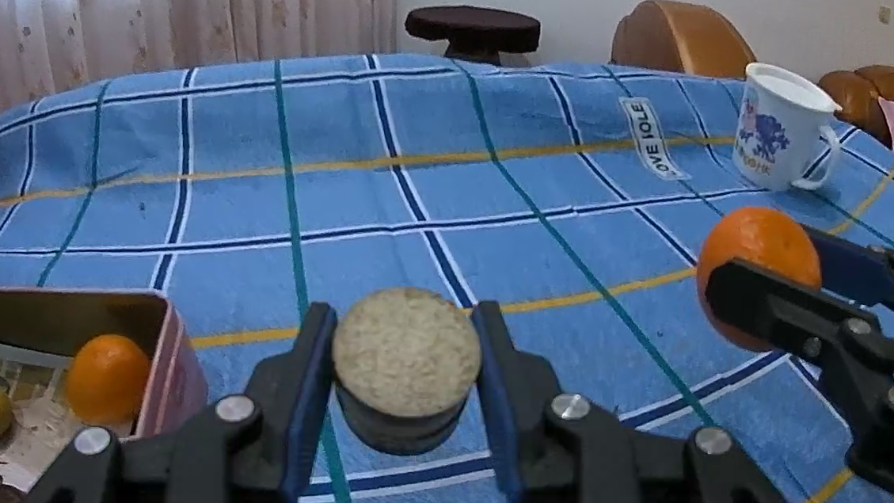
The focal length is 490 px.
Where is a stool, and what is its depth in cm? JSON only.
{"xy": [480, 32], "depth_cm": 190.0}
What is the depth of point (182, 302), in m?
0.223
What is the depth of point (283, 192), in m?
0.321
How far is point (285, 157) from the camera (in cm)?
34.7
